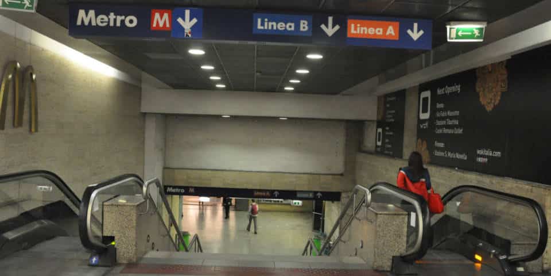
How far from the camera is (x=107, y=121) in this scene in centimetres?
1012

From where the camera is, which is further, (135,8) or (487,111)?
(487,111)

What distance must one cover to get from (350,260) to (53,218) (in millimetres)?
3939

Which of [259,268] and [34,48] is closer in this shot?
[259,268]

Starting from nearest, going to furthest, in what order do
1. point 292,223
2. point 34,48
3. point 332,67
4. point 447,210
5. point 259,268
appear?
1. point 259,268
2. point 447,210
3. point 34,48
4. point 332,67
5. point 292,223

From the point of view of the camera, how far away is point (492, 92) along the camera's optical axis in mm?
6898

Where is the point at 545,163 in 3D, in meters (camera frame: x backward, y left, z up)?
(-5.46, -3.53, -0.33)

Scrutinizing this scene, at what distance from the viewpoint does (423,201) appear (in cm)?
399

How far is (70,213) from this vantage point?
5949 mm

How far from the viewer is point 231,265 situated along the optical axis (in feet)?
14.5

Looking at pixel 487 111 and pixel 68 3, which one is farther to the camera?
pixel 487 111

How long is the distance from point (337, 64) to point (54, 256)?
5371 mm

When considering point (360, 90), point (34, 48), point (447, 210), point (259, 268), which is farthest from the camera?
point (360, 90)

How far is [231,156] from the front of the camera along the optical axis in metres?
14.9

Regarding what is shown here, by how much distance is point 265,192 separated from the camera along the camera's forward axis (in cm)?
1470

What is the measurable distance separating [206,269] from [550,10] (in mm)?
4815

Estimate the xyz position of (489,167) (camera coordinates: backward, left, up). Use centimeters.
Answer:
(-684, -350, -47)

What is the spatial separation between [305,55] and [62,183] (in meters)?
4.11

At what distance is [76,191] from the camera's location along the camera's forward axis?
27.6 feet

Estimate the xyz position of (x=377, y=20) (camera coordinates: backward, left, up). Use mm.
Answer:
(-4934, -1202, 1385)

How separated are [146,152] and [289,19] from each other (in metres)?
9.59

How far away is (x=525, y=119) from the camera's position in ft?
19.6

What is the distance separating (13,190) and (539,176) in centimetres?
683
